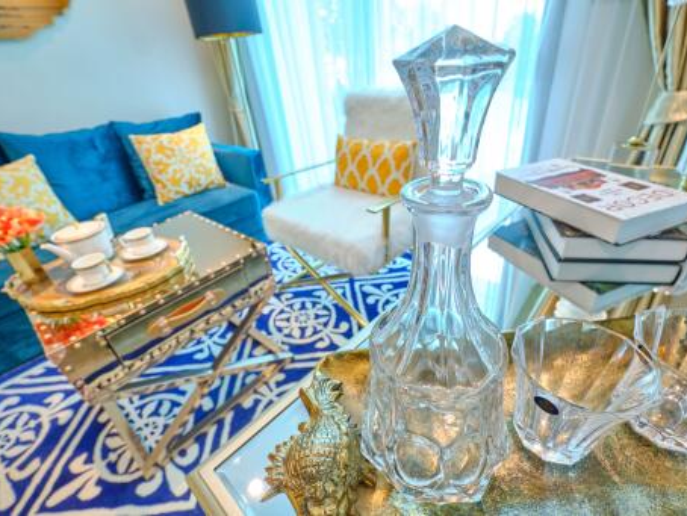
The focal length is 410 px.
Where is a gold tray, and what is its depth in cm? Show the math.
Position in the image: (100, 298)
Edges: (15, 300), (188, 262)
Span in pixels = sqrt((188 - 15)^2 + (300 - 262)^2) = 177 px
Physical span: about 37.4 cm
Distance = focal length * physical span / span in pixels = 410 * 37.4 / 177 = 86.6 cm
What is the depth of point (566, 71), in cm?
100.0
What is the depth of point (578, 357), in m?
0.456
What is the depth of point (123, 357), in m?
0.808
